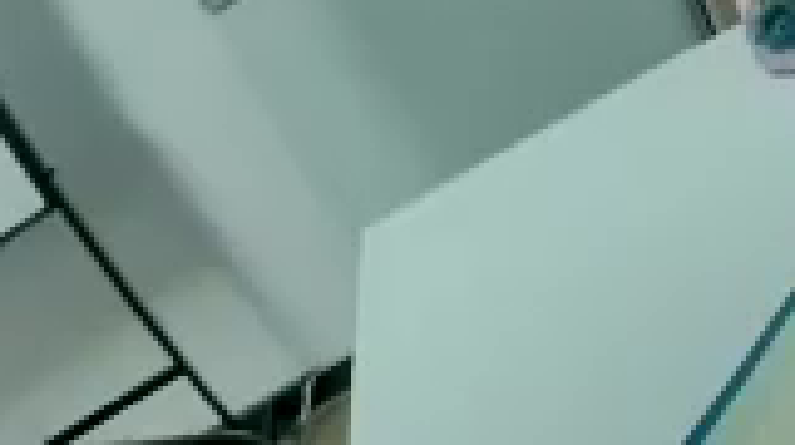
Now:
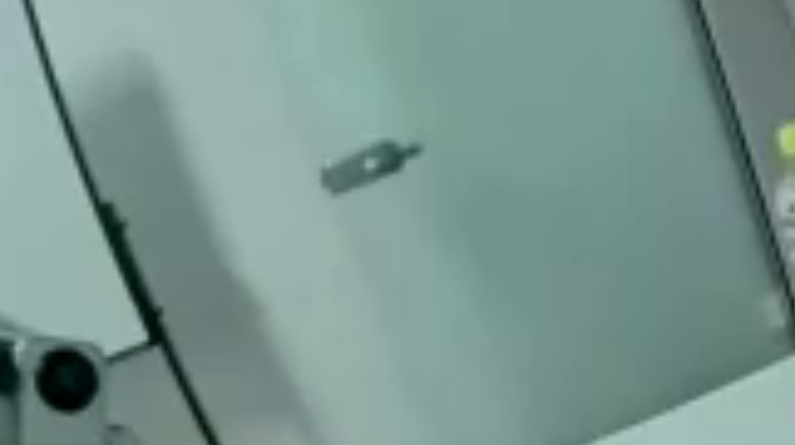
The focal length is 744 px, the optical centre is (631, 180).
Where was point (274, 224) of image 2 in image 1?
[156, 56]
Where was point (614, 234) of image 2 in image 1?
[527, 14]
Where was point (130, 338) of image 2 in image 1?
[27, 205]
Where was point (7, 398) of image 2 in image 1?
moved
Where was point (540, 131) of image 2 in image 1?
out of view
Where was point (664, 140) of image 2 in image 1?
out of view
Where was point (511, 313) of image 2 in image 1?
[426, 113]
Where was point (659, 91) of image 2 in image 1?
out of view
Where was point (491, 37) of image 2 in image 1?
out of view
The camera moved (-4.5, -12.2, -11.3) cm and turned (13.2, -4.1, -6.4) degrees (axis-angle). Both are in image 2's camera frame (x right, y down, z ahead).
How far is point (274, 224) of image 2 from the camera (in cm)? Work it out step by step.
Same point in image 1: (156, 56)
Lens distortion: too large to triangulate
Depth ≈ 168.0 cm
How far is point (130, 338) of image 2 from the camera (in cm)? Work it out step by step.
Same point in image 1: (27, 205)
Lens distortion: too large to triangulate
Depth ≈ 138.3 cm
